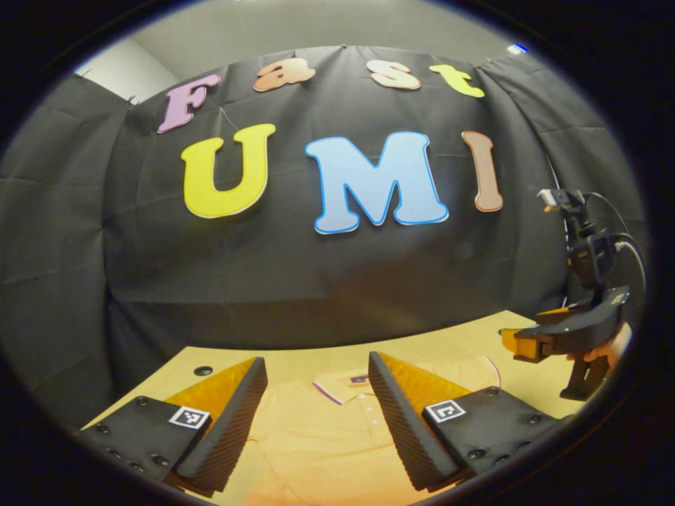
Question: Depth reading at the wooden table @ 468,341? (in centimeters)
Answer: 52.0

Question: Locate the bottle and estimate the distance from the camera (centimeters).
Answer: bottle not found

Question: Any idea how far the spot at 494,189 is from the spot at 491,338? (in centimeters)
Answer: 54.7

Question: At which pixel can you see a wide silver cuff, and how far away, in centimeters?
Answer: not in frame

